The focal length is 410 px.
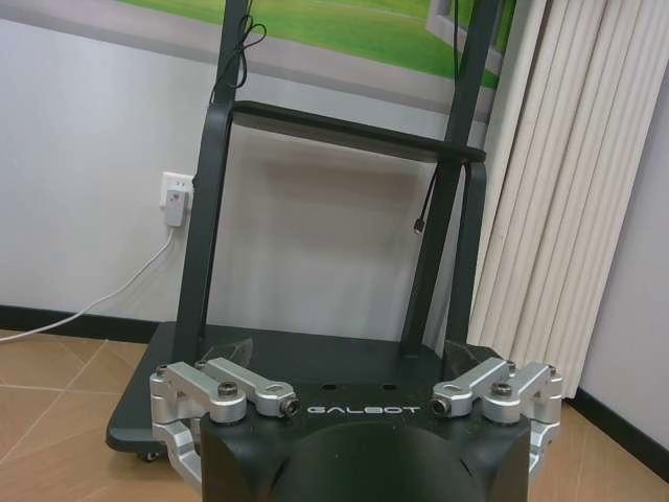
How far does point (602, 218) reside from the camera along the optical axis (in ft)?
3.157

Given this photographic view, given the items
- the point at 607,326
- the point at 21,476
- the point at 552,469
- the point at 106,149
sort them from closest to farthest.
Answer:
the point at 21,476
the point at 552,469
the point at 106,149
the point at 607,326

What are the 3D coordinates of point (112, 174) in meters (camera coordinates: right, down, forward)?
(-0.493, -0.182, 0.928)

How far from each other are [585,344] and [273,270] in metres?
0.819

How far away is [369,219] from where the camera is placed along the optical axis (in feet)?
3.407

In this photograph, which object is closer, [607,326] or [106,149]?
[106,149]

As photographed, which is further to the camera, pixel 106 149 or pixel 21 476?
pixel 106 149

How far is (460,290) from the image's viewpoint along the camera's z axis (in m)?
0.808

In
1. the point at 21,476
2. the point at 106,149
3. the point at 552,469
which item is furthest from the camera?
the point at 106,149

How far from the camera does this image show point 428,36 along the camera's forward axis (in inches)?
37.76

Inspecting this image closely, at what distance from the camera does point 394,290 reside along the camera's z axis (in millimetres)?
1089

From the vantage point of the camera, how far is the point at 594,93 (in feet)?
2.954

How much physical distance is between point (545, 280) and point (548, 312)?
3.23 inches

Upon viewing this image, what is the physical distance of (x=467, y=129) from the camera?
904mm

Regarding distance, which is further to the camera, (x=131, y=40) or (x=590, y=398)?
(x=590, y=398)

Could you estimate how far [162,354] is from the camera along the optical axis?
2.654 feet

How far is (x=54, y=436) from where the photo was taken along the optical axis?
66.6 cm

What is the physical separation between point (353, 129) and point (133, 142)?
0.540m

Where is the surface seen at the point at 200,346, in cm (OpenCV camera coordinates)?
(-27.1, 19.8, 86.4)

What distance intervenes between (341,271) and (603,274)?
2.133 ft

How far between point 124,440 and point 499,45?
1.125 m

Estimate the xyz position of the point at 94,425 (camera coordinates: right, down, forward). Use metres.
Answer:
(-0.407, 0.300, 0.707)

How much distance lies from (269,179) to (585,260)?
79.2 centimetres
